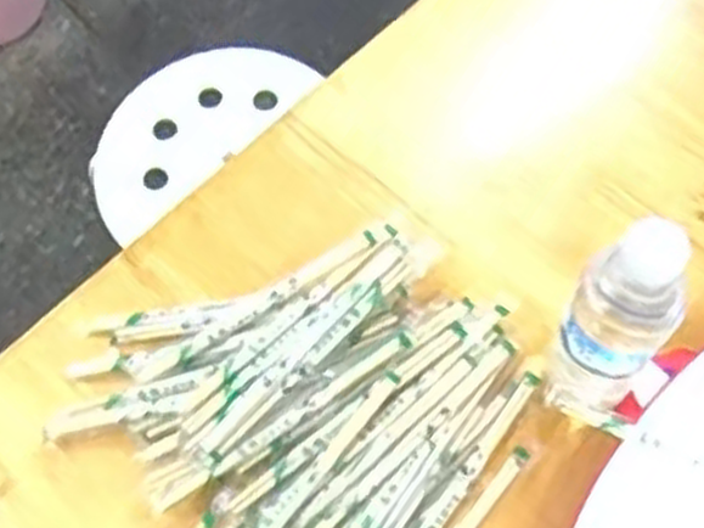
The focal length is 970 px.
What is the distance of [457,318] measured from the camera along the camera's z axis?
69.8 cm

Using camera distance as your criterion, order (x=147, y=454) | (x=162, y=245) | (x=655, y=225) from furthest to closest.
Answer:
1. (x=162, y=245)
2. (x=147, y=454)
3. (x=655, y=225)

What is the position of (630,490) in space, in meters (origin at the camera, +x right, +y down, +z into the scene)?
(0.180, 0.147, 0.630)

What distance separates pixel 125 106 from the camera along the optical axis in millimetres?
1207

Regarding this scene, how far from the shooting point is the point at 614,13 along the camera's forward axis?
832 millimetres

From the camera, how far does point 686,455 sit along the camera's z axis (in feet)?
2.09

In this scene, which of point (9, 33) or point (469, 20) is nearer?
point (469, 20)

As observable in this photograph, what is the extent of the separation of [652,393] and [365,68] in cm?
35.0

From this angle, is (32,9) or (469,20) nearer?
(469,20)

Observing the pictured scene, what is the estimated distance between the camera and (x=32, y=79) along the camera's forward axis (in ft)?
5.97

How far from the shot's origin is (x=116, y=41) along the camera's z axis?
1.82 m

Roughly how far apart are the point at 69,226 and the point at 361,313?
41.37 inches

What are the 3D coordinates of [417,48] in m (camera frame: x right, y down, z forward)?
(0.055, -0.180, 0.813)

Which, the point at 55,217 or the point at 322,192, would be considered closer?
the point at 322,192

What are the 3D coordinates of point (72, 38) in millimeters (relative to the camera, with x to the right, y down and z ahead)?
(-531, -428, 1844)

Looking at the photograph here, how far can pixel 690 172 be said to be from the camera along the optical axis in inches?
30.04

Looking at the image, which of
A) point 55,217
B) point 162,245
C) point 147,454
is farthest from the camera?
point 55,217

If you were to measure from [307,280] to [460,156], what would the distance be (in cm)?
16.1

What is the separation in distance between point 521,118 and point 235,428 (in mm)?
335

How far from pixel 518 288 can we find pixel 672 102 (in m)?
0.22

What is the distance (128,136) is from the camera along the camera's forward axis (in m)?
1.19

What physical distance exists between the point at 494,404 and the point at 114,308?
0.965ft

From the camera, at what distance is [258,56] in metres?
1.22
